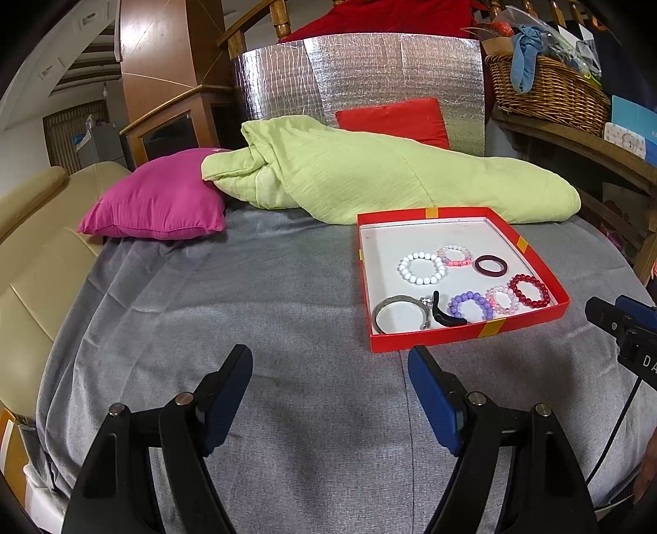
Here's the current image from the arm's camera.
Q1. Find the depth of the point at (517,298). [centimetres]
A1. It's roughly 25.3 centimetres from the lens.

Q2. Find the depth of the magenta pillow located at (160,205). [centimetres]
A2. It's roughly 44.9 centimetres from the lens.

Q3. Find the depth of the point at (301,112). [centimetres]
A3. It's roughly 84.5 centimetres from the lens.

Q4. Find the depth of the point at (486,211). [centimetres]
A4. It's roughly 40.5 centimetres from the lens.

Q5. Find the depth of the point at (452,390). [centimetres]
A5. It's roughly 7.8 centimetres from the lens.

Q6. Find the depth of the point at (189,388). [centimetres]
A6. It's roughly 23.9 centimetres from the lens.

